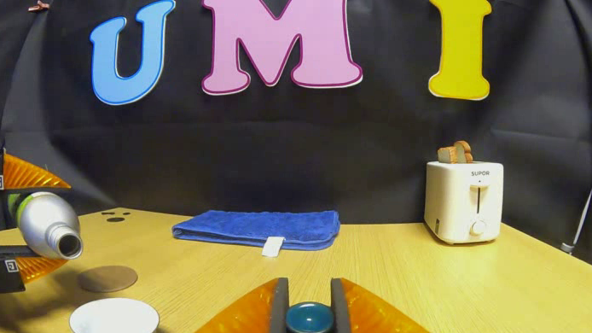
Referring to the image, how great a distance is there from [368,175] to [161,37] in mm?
724

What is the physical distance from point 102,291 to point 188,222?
35.1cm

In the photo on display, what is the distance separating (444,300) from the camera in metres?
0.26

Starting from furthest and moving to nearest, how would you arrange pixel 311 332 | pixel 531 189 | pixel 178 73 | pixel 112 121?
pixel 112 121 → pixel 178 73 → pixel 531 189 → pixel 311 332

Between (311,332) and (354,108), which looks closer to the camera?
(311,332)

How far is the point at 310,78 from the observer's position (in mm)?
606

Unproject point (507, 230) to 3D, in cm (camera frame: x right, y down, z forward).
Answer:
(46.8, 16.3, 46.4)

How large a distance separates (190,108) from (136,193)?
1.235ft

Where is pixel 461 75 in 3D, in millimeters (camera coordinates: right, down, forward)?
(380, -238, 516)

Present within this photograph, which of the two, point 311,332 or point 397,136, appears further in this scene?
point 397,136

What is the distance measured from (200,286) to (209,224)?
0.28 meters

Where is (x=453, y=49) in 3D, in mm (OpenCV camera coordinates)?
(357, -306, 500)

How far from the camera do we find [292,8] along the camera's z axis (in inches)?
22.17

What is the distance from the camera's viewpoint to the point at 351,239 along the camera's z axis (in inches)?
22.05

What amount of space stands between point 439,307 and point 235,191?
0.59 meters

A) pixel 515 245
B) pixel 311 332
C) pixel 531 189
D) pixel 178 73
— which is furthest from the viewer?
pixel 178 73

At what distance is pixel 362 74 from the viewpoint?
1.898 feet

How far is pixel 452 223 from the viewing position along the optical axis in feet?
1.43

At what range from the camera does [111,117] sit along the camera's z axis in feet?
2.40

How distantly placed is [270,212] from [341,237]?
225 mm

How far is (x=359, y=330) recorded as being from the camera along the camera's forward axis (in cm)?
8.5

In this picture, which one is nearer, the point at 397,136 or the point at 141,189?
the point at 397,136

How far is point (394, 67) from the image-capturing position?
0.56 m
